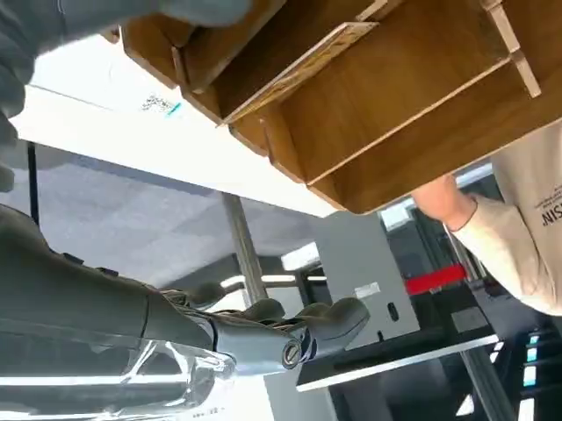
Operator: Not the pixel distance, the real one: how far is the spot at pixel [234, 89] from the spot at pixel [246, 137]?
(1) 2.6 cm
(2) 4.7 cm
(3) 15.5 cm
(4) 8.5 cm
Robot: 1
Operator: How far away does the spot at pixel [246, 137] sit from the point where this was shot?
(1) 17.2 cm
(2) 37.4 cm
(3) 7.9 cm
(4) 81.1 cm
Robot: 1
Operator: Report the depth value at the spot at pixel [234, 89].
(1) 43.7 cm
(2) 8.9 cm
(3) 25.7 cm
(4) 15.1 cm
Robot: 4
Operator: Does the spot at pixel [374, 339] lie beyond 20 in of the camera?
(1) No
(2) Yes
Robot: 2
